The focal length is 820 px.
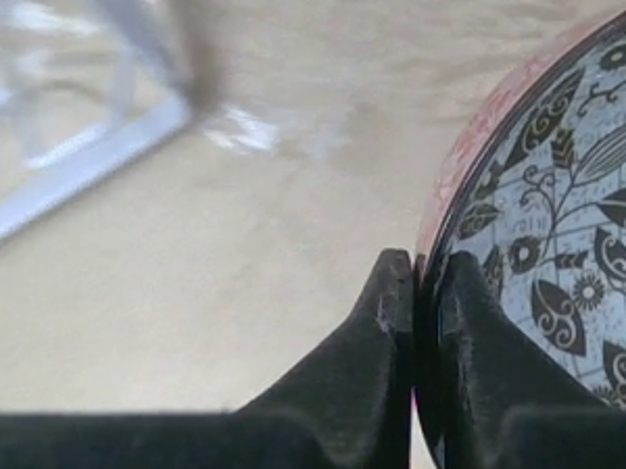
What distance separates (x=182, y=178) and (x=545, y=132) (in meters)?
0.129

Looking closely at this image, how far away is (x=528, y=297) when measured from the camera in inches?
6.43

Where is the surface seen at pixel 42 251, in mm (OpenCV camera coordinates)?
(-80, 5, 262)

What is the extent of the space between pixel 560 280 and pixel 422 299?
56 mm

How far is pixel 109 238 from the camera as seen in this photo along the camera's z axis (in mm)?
258

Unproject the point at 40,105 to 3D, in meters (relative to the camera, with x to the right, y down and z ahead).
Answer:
(-0.079, -0.038, 0.252)

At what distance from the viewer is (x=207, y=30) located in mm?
240

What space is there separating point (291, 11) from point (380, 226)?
67mm

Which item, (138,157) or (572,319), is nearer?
(572,319)

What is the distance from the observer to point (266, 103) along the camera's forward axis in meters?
0.242

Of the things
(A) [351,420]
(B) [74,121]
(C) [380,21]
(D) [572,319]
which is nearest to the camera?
(A) [351,420]

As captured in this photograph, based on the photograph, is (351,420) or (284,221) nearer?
(351,420)

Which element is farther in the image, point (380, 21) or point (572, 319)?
point (380, 21)

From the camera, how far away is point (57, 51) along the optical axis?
0.814 ft

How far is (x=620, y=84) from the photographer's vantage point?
0.150 metres

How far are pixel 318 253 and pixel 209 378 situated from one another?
0.052m

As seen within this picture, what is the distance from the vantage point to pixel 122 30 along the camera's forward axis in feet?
0.800

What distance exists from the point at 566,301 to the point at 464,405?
0.306 feet

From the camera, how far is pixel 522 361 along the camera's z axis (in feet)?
0.302

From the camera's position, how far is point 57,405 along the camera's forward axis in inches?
10.71

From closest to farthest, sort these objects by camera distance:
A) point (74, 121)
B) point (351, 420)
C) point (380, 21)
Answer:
1. point (351, 420)
2. point (380, 21)
3. point (74, 121)

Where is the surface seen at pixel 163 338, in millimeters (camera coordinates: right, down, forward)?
(-44, 31, 262)
